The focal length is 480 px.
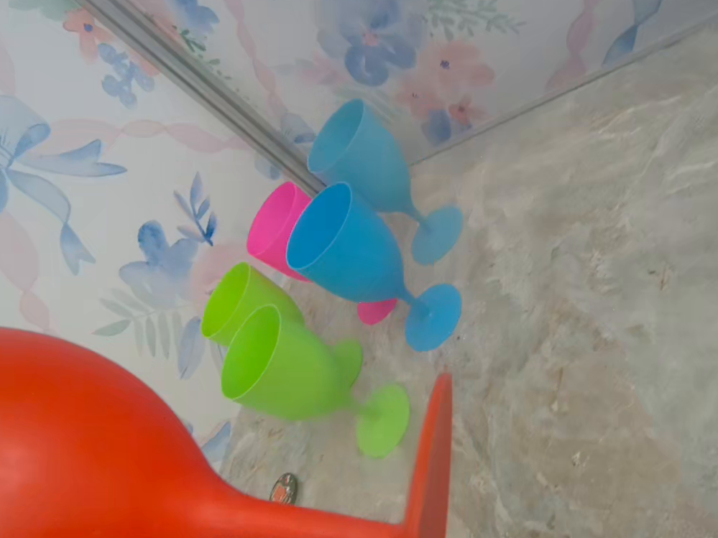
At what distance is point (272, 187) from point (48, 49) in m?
0.336

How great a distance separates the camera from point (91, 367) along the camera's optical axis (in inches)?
4.23

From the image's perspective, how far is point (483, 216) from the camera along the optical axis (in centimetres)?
53.4

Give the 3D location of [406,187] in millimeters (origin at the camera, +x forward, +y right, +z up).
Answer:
(518, 52, 76)

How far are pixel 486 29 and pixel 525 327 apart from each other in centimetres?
35.6

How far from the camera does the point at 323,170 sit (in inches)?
18.78

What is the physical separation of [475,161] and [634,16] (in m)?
0.212

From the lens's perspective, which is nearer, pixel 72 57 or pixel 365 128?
pixel 365 128

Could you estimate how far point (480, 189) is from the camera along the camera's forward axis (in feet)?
1.849

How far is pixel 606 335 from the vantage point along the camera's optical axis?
360mm

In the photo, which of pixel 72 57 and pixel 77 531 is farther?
pixel 72 57

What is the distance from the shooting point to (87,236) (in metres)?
0.674

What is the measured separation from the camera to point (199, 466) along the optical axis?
0.104 meters

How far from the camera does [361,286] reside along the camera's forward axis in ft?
1.423

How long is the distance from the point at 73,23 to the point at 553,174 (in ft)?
2.145

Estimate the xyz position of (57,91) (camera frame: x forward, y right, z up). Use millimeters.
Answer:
(689, -386, 209)

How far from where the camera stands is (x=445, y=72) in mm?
663

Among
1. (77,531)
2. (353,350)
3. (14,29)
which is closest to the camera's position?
(77,531)

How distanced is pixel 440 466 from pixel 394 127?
0.709 meters

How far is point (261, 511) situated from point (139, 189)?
2.324 ft

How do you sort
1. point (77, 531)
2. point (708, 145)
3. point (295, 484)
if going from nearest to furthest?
point (77, 531)
point (708, 145)
point (295, 484)

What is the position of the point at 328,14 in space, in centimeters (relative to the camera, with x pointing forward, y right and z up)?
(65.2, -3.4, 29.3)
